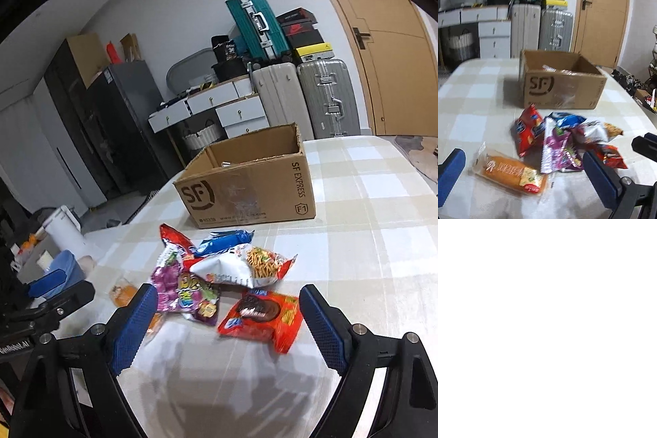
Between the open SF cardboard box at 561,86 and the orange bread pack at 513,171, what's the distance? (Unit: cm)
=> 24.7 cm.
From the camera, how far is the open SF cardboard box at 561,86? (Unit: cm)
=> 37.1 cm.
The spot at 607,169 vs the orange bread pack at 513,171, which is nearer the lens?
=> The spot at 607,169.
How much greater is the camera distance to the red bag at 529,130 than to the spot at 455,209? (Unit: cm)
=> 13.7 cm.
Give me the depth of the spot at 485,3. (Unit: cm)
=> 137.8 cm.
As seen in the photo, which lies farther from the camera: the spot at 631,78 or the spot at 595,108?
=> The spot at 631,78.
